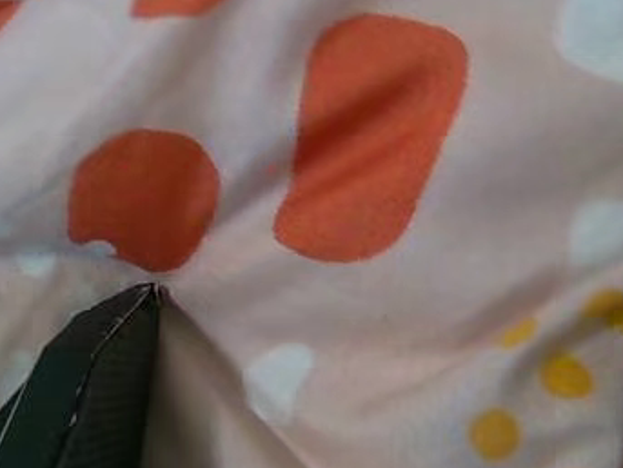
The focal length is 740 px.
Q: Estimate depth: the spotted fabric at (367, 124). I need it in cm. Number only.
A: 9.4
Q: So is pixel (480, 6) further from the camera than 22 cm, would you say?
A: Nope.
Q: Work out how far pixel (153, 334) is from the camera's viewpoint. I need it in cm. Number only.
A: 10.3
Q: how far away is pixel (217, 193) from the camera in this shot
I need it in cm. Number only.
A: 10.2
